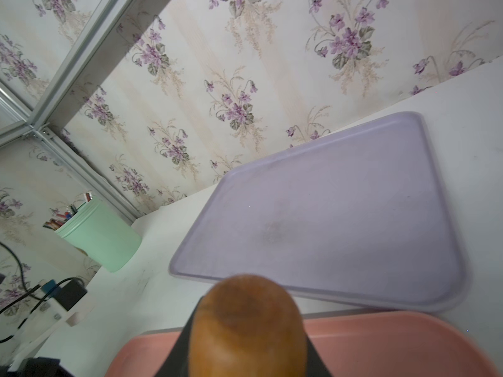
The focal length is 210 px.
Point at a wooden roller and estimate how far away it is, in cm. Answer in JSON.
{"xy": [248, 336], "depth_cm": 5.8}
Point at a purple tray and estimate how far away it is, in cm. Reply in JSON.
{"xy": [328, 217], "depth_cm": 26.3}
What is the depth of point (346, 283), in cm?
19.7
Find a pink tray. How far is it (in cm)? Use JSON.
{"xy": [395, 343], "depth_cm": 15.0}
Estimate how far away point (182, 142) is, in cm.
56.0
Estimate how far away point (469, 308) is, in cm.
14.3
